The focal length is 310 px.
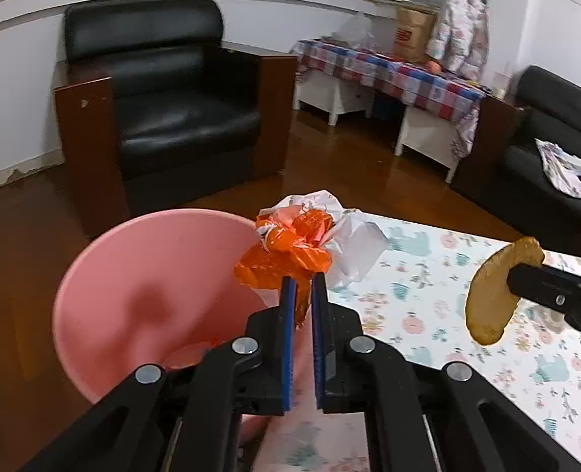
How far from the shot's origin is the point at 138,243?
11.92 inches

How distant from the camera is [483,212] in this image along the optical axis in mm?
1348

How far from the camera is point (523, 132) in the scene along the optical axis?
1311 mm

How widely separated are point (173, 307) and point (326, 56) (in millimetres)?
1864

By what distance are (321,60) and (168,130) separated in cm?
129.4

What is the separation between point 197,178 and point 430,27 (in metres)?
1.601

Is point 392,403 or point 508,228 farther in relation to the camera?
point 508,228

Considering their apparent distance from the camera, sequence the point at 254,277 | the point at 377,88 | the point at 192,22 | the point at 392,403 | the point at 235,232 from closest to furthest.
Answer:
the point at 392,403 < the point at 254,277 < the point at 235,232 < the point at 192,22 < the point at 377,88

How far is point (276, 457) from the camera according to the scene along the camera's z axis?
17.9 centimetres

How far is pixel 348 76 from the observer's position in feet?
5.536

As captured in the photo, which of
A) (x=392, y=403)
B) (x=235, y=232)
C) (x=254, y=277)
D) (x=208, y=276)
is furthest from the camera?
(x=208, y=276)

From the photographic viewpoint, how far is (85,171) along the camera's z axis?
808 mm

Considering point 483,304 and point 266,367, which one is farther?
point 483,304

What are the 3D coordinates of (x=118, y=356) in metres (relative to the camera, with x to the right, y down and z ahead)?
(-0.179, 0.129, 0.276)

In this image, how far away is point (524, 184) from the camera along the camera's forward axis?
1112 millimetres

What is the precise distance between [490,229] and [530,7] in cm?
144.0

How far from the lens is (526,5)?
1.081m

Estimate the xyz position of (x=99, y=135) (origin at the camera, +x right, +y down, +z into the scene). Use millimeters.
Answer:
(-571, -280, 771)

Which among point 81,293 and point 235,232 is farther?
point 235,232

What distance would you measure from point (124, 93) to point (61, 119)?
1.638 ft

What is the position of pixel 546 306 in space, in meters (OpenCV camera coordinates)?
(0.133, 0.041, 0.121)

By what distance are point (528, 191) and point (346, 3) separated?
1.818m

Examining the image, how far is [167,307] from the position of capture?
35.3 centimetres
